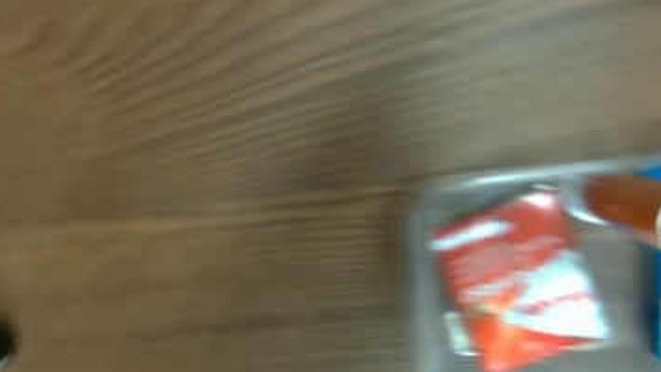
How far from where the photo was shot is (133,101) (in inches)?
14.64

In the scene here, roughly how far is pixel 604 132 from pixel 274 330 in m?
0.229

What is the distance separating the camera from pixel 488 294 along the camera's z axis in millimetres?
324

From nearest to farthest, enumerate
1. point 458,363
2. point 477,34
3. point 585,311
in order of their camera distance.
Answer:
point 585,311
point 477,34
point 458,363

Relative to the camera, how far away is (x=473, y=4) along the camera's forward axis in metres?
0.339

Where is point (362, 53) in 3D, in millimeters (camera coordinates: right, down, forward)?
(19, -76, 350)

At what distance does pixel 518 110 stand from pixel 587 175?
0.054 m

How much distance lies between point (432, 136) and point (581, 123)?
0.085 meters

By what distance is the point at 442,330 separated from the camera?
0.362 m

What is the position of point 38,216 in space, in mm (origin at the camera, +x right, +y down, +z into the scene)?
(-182, 20, 389)

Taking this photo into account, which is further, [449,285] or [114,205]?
[114,205]

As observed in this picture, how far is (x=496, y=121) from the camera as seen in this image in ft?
1.129

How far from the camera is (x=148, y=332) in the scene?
0.388m

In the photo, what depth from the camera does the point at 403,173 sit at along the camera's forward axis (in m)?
0.355

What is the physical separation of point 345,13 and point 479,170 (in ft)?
0.387

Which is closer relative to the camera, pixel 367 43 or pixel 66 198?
pixel 367 43

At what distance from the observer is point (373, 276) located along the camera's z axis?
1.195 ft

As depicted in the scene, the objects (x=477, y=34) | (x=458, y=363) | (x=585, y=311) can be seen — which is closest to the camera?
(x=585, y=311)

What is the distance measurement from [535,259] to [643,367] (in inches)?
4.31

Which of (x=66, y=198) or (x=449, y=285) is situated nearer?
(x=449, y=285)

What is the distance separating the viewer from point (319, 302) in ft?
1.216

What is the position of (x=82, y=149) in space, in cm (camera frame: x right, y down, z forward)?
(-15.0, -2.2, 38.0)

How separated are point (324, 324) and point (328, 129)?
0.120 m
